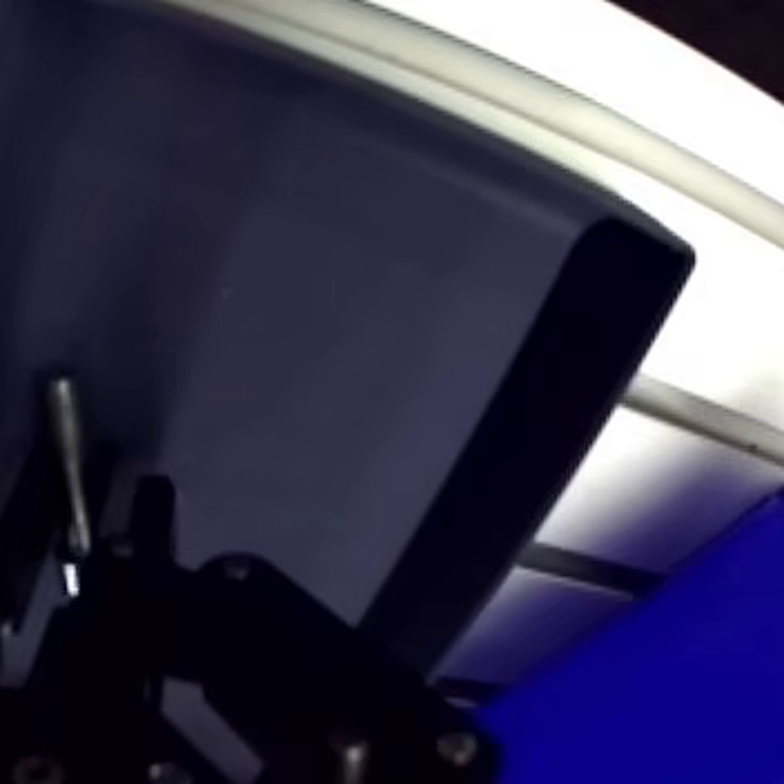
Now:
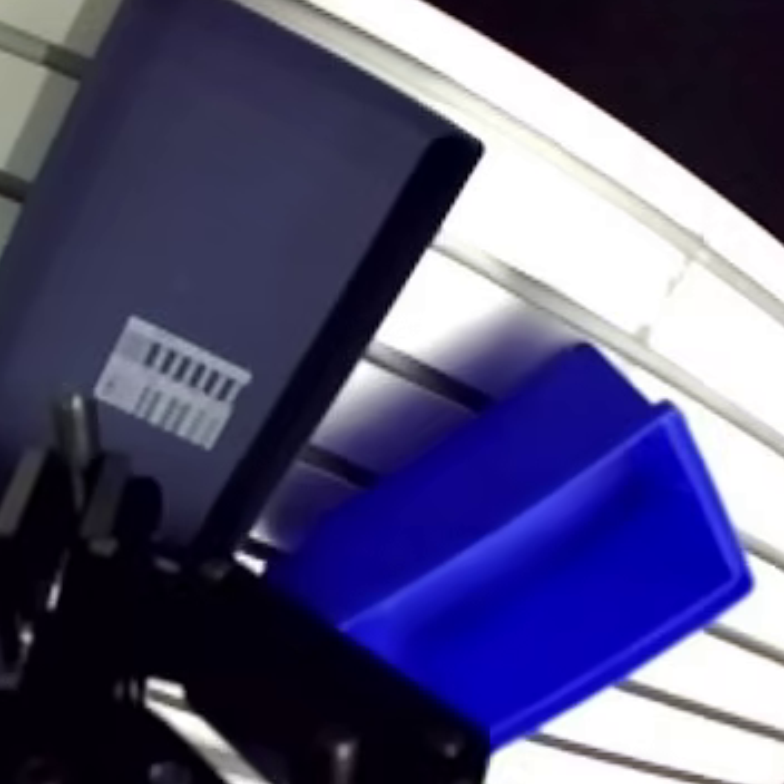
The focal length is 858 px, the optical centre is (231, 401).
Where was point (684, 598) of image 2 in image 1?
out of view
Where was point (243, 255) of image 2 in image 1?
[275, 443]
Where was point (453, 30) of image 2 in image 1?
[596, 18]
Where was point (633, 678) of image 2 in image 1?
out of view
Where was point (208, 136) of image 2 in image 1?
[187, 261]
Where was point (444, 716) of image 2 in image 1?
on the gripper
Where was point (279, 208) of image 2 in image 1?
[326, 364]
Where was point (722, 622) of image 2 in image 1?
out of view
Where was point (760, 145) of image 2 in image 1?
out of view
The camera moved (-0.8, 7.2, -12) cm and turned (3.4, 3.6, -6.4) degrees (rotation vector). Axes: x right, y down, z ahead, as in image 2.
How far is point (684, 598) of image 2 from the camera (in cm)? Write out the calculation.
Match in image 1: out of view, so can't triangulate
Estimated depth ≈ 29.9 cm
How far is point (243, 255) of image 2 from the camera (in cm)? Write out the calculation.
Match in image 1: (275, 443)
Lens distortion: small
With the camera's turn undone = (275, 443) rotated by (-3.4, -3.6, 6.4) degrees = (213, 496)
Disparity in y = 496 − 255 = 241 px
Pixels from centre = 496 − 401 = 95 px
Depth = (focal length × move down − pixels from centre × move ahead) / disparity = (858 × 7.2 − 95 × (-12)) / 241 = (6177.6 − (-1140)) / 241 = 7317.6 / 241 = 30.4 cm
